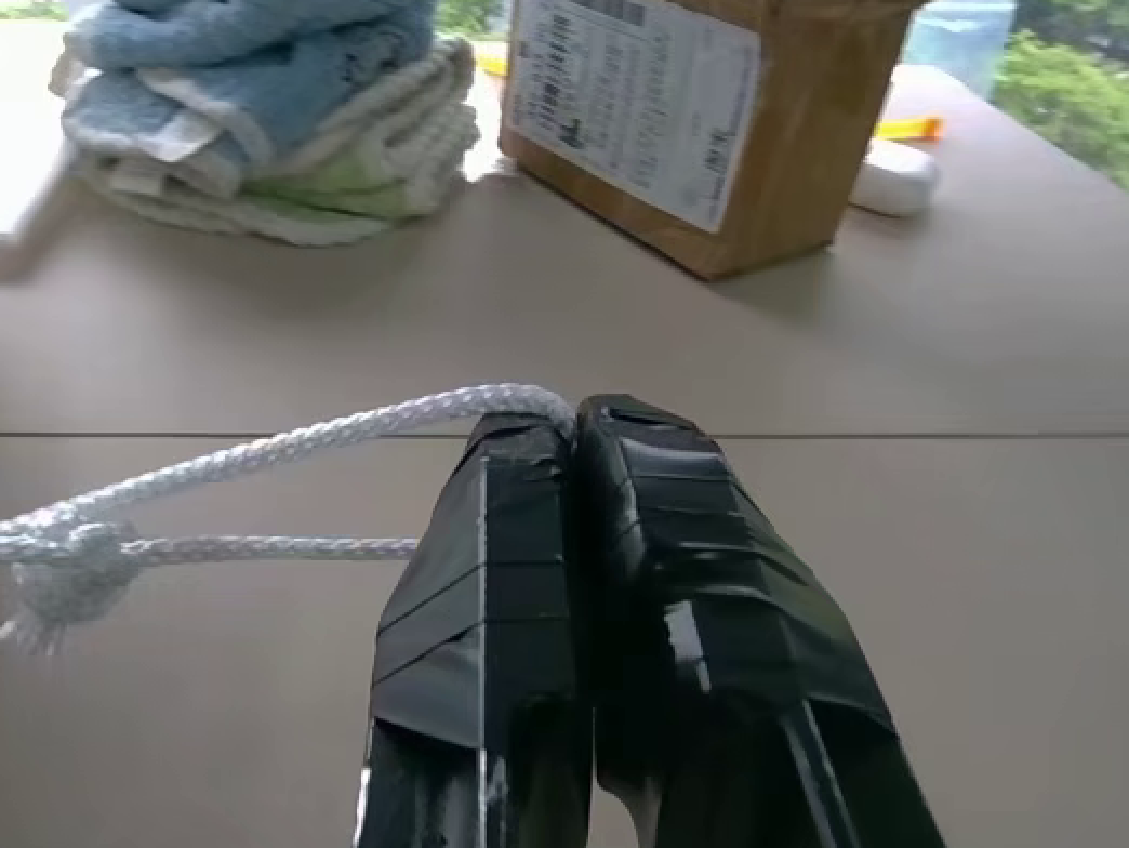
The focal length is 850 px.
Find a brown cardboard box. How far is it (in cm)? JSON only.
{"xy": [714, 31], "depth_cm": 28.1}
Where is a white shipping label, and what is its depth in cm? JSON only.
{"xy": [636, 87], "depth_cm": 31.2}
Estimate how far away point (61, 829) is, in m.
0.14
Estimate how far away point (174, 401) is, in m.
0.24
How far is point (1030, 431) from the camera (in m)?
0.26
